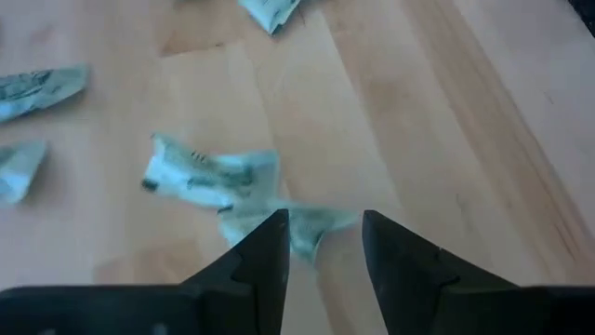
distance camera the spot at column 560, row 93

about 15.5 cm

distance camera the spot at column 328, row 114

about 14.6 cm

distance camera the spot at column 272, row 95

about 14.8 cm

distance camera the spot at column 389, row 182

about 13.7 cm

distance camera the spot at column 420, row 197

about 13.6 cm

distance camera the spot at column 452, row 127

about 14.7 cm

